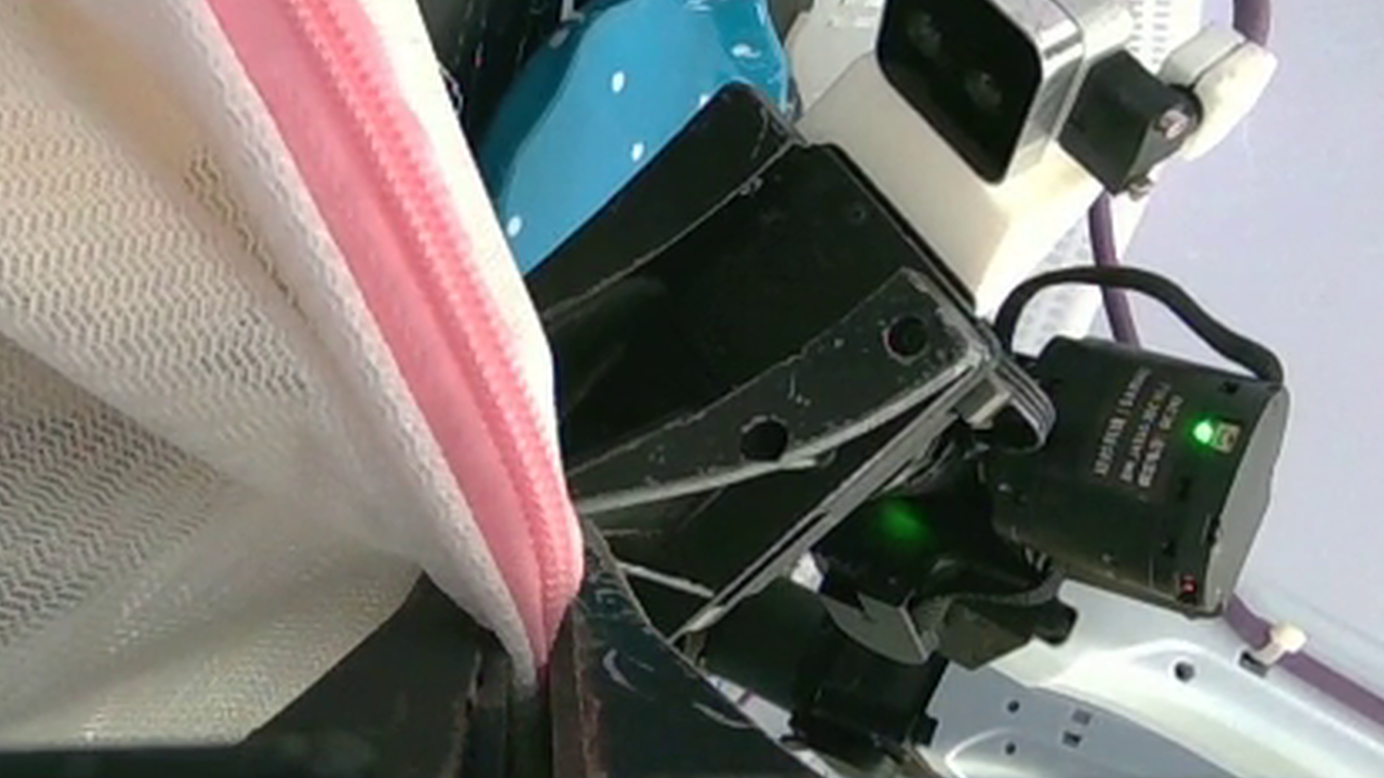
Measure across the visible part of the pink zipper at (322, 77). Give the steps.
Real span ≈ 1.0 cm
Edge pixels: (270, 107), (381, 46)
Span in pixels = sqrt((381 - 270)^2 + (107 - 46)^2) = 127 px
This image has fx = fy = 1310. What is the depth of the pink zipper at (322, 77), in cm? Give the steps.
Depth = focal length * real span / span in pixels = 1310 * 1.0 / 127 = 10.3 cm
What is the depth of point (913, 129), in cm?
26.6
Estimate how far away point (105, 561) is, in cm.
13.0
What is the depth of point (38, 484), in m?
0.129
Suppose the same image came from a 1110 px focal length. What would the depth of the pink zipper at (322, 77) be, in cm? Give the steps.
Depth = focal length * real span / span in pixels = 1110 * 1.0 / 127 = 8.7 cm
